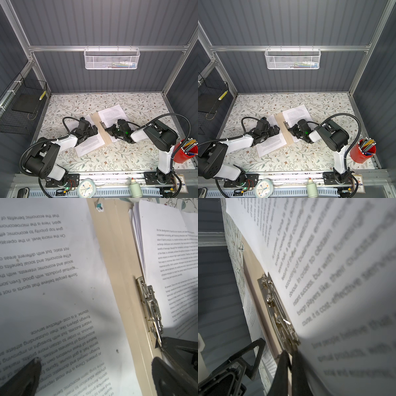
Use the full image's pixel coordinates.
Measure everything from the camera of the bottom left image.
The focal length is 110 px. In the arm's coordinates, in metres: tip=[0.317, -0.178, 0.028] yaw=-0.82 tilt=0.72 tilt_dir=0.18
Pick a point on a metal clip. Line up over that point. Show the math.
Metal clip: at (152, 310)
Spot straight below the gripper: (85, 356)
Gap right in the image ≈ 0.097 m
Gap up in the image ≈ 0.044 m
Image right, in the arm's axes = (cos(yaw), sin(yaw)) = (cos(-0.82), sin(-0.82)) = (0.682, -0.731)
Image up, in the arm's axes = (-sin(yaw), cos(yaw)) = (0.731, 0.682)
Move = gap right · image right + gap up · image up = 0.097 · (0.682, -0.731) + 0.044 · (0.731, 0.682) = (0.098, -0.041) m
Goal = tip + move = (0.317, -0.178) + (0.098, -0.041) = (0.415, -0.219) m
Length of the move = √(0.098² + (-0.041)²) = 0.106 m
Lined up to begin with (within 0.02 m)? 0.106 ≥ 0.02, so no
